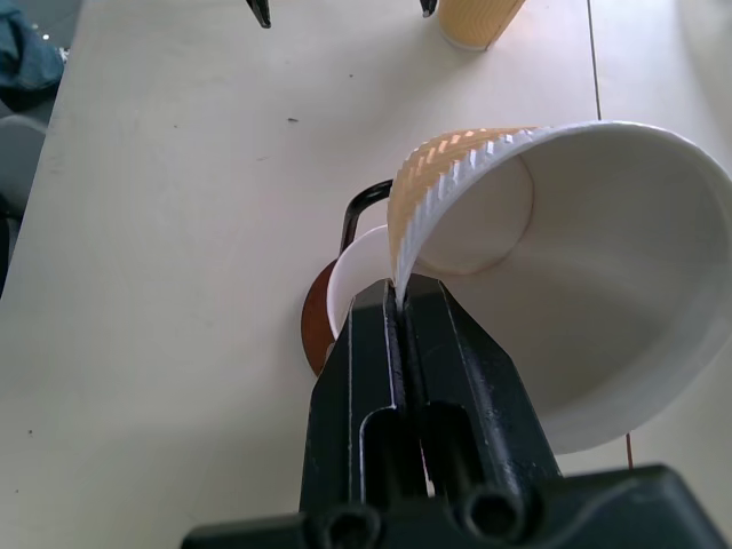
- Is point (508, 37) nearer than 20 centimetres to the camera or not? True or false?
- false
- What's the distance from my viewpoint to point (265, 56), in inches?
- Approximately 12.8 inches.
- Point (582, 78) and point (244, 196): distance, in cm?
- They're about 29.9 centimetres apart.
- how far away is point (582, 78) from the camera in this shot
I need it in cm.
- Around 37.7 centimetres.
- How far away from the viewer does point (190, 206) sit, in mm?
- Estimated at 284 millimetres.
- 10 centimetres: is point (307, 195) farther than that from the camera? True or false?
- true
